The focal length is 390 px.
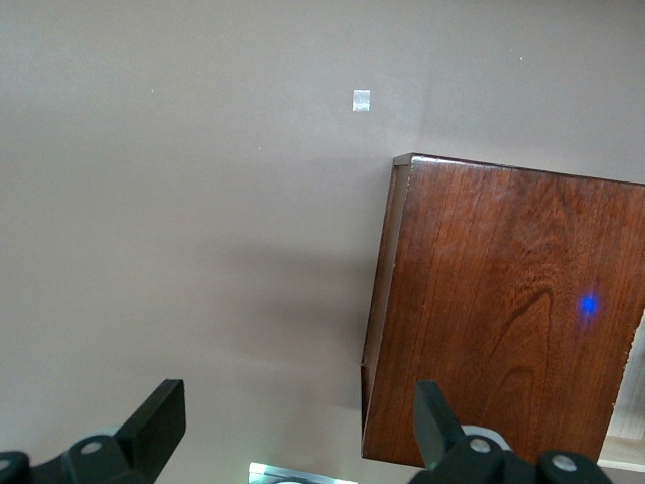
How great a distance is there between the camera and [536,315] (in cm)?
40.2

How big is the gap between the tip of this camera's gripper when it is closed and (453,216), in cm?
27.7

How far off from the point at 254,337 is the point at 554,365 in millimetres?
436

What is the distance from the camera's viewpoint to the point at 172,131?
595 mm

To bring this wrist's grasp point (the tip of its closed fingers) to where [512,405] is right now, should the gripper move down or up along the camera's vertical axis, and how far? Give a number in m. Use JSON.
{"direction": "down", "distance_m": 0.112}

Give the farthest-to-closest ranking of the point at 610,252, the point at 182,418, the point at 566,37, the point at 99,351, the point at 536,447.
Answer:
1. the point at 99,351
2. the point at 566,37
3. the point at 536,447
4. the point at 610,252
5. the point at 182,418

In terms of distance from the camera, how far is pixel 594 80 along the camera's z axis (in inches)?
21.32

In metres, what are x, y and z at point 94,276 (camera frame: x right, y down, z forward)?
(-0.389, 0.051, 0.652)

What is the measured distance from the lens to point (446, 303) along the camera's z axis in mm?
405

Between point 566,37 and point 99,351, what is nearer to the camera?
point 566,37

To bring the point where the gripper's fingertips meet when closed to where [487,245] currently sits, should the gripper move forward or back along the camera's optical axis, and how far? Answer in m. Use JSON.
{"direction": "forward", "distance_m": 0.226}

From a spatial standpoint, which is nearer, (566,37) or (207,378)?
(566,37)

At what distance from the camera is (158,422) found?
5.02 inches

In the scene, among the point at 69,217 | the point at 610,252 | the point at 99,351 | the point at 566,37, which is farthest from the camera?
the point at 99,351

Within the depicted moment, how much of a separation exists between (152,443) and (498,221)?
35.7cm

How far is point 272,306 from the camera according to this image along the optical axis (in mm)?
639

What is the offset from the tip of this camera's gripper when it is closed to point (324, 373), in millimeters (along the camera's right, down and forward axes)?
(8, 151, 492)

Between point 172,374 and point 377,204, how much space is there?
17.98 inches

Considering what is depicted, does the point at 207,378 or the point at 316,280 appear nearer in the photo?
the point at 316,280

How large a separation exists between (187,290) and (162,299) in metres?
0.05

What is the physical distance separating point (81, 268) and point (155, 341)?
174 millimetres

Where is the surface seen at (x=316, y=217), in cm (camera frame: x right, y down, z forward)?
(-1.4, -4.5, 60.6)

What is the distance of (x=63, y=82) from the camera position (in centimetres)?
59.2

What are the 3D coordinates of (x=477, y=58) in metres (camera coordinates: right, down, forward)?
(0.214, -0.264, 0.547)

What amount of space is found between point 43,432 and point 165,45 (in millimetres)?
718

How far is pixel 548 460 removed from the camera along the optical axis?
9.8cm

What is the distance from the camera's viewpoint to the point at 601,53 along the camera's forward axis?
1.754 ft
